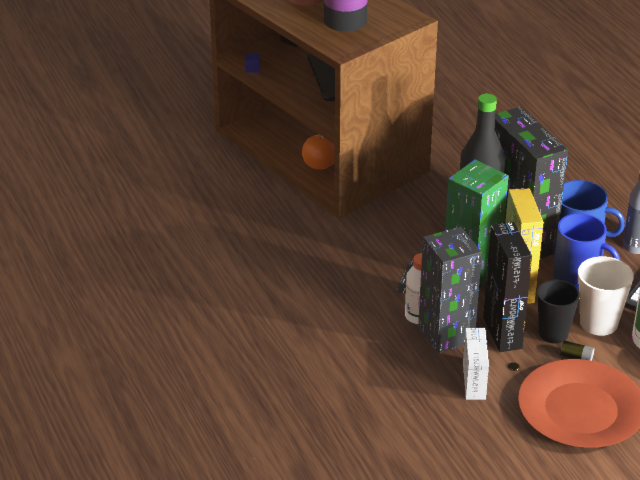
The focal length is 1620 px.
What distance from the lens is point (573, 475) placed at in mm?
2423

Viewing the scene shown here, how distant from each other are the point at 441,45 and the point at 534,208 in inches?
32.29

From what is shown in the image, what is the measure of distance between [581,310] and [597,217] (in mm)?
219

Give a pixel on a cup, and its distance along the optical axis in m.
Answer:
(603,293), 2.599 m

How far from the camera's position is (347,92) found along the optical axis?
2.762m

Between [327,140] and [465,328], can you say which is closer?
[465,328]

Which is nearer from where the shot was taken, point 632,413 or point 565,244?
point 632,413

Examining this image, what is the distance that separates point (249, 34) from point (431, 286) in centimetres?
72.5

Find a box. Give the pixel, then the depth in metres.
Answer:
(507, 286), 2.550 metres

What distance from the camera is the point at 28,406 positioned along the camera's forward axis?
2537 mm

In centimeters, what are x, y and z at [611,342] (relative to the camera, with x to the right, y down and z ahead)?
(47.9, 16.9, 265.7)

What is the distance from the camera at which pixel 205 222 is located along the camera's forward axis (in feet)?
9.544

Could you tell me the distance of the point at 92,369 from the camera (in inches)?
102.52

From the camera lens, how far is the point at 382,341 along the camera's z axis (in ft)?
8.720

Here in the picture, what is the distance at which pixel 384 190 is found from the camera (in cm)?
296.7

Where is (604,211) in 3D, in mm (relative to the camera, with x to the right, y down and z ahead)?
(496, -50, 2819)

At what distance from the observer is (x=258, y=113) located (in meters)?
3.160

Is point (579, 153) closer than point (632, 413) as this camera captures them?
No

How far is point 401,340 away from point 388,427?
204mm
